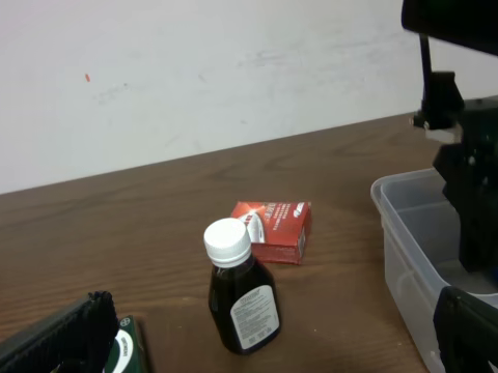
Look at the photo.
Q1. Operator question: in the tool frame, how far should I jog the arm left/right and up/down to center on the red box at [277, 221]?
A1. Shift 1.1cm right and 11.4cm down.

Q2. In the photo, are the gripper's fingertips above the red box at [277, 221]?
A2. No.

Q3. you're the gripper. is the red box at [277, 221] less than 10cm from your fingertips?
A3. no

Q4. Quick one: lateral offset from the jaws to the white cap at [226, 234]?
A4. Should be 2.6cm left.

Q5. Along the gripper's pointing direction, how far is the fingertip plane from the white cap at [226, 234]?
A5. Around 11.4cm forward.

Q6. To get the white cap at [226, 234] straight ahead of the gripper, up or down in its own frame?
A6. It's down.

